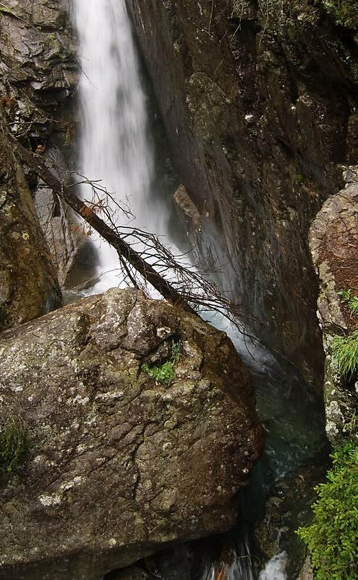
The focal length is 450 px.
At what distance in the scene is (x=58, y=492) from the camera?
5.18 metres

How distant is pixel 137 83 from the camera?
12.0 metres

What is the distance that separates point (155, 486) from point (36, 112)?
347 inches

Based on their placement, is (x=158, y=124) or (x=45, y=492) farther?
(x=158, y=124)

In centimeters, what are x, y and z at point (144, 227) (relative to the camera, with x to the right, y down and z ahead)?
(-91, -171, 1207)

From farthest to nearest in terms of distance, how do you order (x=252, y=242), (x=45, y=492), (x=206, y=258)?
(x=206, y=258)
(x=252, y=242)
(x=45, y=492)

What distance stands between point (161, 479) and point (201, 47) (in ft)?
21.9

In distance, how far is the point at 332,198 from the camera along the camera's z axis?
433 cm

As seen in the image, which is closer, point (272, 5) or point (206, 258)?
point (272, 5)

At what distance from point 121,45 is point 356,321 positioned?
1112cm

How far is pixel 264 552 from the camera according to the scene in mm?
5733

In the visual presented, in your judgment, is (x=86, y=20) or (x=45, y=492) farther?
(x=86, y=20)

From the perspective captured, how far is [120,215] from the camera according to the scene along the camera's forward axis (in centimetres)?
1223

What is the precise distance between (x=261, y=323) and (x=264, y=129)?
10.4 ft

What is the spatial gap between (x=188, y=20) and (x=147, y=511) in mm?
7473

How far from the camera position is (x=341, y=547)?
3206mm

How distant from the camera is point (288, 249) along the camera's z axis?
6.86 m

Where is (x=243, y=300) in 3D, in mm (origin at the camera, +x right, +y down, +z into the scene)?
(1313, 196, 9106)

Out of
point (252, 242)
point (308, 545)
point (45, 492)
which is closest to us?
point (308, 545)

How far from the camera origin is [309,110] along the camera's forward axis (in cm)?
568

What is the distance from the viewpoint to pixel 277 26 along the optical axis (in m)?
5.50

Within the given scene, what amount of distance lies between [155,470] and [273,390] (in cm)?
335

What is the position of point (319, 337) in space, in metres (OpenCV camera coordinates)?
(1.92, 0.63, 6.14)
